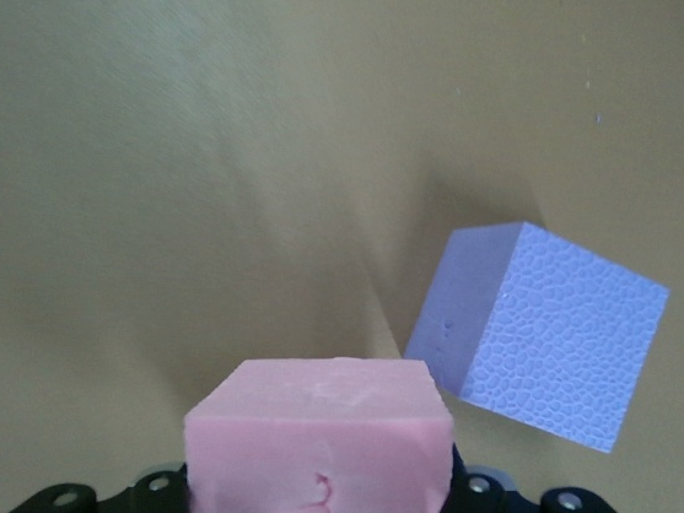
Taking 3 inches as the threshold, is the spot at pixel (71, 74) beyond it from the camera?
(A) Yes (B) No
A
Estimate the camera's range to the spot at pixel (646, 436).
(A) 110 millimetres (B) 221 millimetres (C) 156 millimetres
B
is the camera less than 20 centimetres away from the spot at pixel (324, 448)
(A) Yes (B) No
A
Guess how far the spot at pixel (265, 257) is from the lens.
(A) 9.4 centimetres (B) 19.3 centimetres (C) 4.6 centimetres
B
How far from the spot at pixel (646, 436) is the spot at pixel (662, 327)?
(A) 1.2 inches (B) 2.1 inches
B
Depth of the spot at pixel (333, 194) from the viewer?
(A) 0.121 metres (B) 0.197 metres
B
